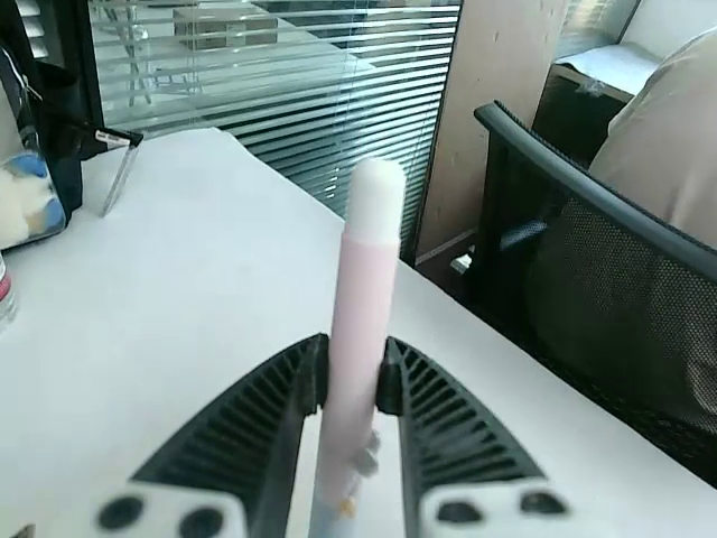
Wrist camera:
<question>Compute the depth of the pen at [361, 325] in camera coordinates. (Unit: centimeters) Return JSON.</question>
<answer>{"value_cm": 12}</answer>
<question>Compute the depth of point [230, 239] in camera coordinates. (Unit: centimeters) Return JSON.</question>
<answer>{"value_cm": 57}</answer>
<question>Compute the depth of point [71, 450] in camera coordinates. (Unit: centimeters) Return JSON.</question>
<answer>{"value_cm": 37}</answer>
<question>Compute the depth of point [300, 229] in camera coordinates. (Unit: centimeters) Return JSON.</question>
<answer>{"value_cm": 61}</answer>
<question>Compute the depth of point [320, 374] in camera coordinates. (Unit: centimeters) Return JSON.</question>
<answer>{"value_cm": 12}</answer>
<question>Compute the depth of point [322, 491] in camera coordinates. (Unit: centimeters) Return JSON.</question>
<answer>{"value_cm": 14}</answer>
